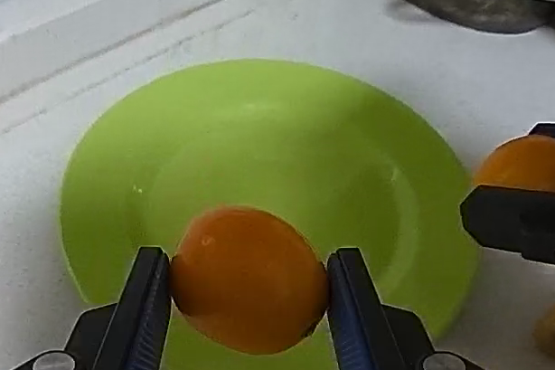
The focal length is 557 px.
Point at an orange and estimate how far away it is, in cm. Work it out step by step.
Location: (251, 278)
Edge pixels: (178, 245), (322, 317)
Size in pixels = √((322 - 178)² + (317 - 245)²) = 161 px
Physical size ≈ 3.3 cm
Distance = focal length · physical size / size in pixels = 557 · 3.3 / 161 = 11.4 cm
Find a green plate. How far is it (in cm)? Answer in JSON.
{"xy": [110, 177], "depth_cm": 28.6}
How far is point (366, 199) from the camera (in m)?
0.30
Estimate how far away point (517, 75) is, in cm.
40.9
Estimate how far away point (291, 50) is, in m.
0.41
